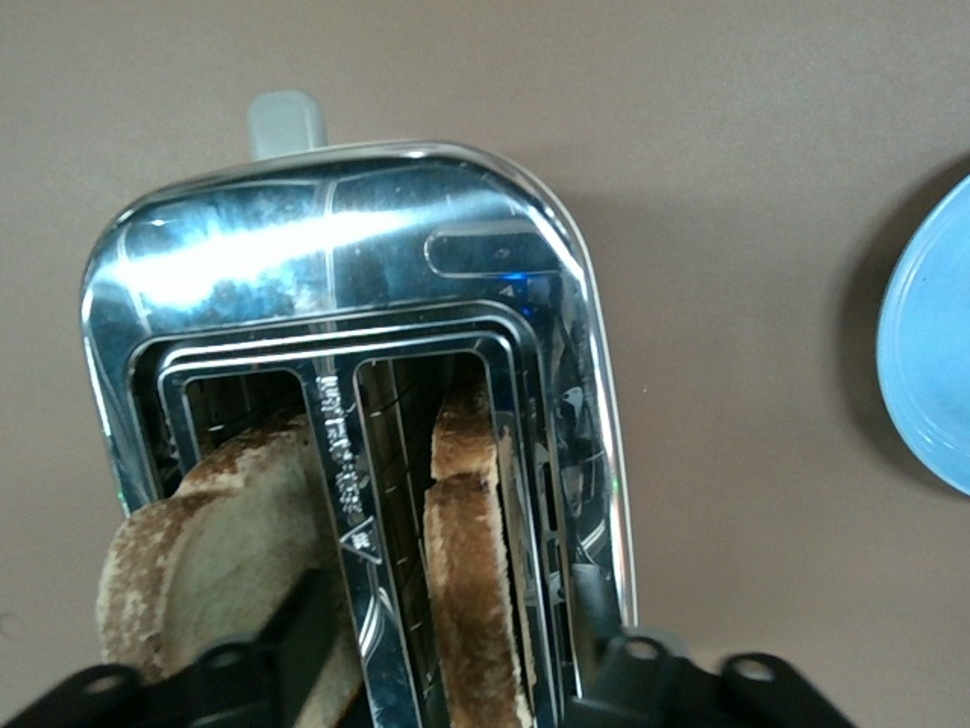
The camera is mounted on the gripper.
(1) Which side of the image centre is crowded by the toaster @ (325, 281), right or left?
Solution: left
(2) To push the toaster @ (325, 281) aside, should the gripper travel along the right or left part of the frame?
Solution: left
